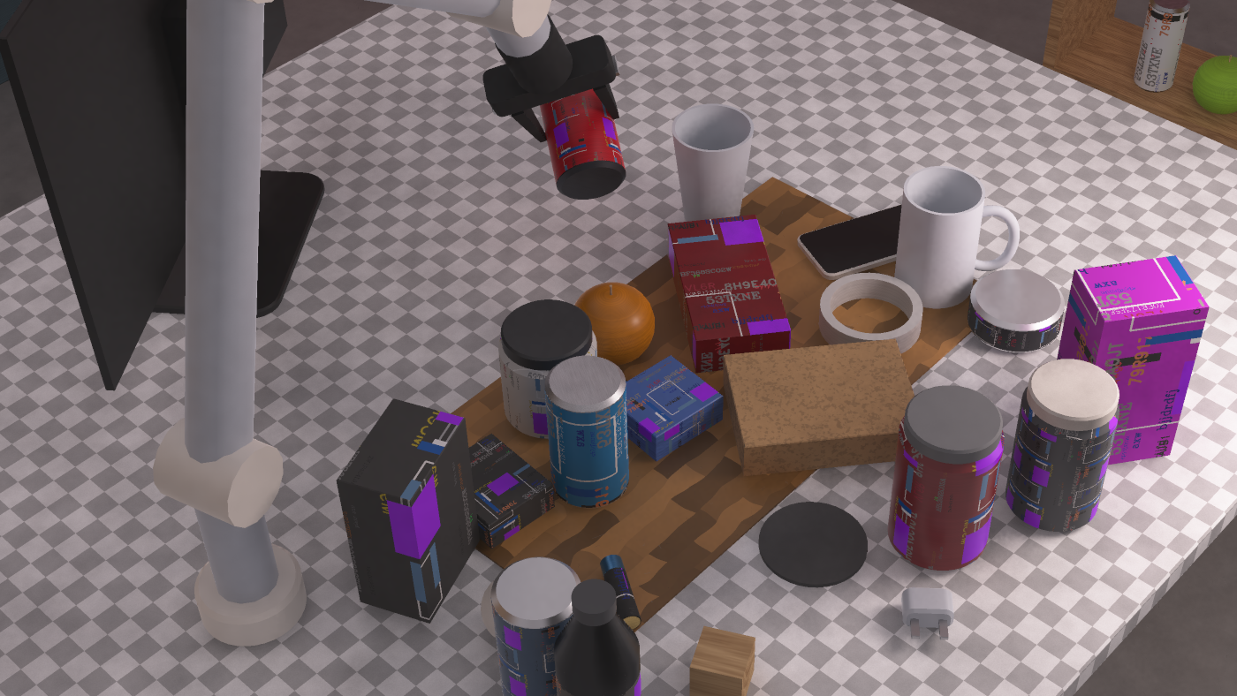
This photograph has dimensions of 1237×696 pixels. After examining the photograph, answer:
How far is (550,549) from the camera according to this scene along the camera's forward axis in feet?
4.801

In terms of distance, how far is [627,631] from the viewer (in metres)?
1.215

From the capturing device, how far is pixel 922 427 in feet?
4.470

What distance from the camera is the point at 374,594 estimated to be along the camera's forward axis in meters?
1.413

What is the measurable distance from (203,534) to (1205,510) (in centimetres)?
81.4

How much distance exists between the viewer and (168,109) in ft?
5.243

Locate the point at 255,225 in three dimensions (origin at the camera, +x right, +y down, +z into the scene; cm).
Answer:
(-25.0, -8.4, 122.2)

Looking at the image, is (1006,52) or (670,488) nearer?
(670,488)

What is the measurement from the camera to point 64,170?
54.67 inches

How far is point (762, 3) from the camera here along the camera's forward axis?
6.791 feet

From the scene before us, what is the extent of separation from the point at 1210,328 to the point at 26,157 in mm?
1993

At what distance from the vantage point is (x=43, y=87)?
1342 millimetres

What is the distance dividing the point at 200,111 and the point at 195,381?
205mm

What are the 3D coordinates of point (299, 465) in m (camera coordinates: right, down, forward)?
(-0.278, 0.102, 1.545)

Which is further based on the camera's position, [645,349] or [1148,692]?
[1148,692]

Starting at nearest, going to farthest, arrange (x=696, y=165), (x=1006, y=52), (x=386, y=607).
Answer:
1. (x=386, y=607)
2. (x=696, y=165)
3. (x=1006, y=52)

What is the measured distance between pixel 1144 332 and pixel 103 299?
85.2 cm

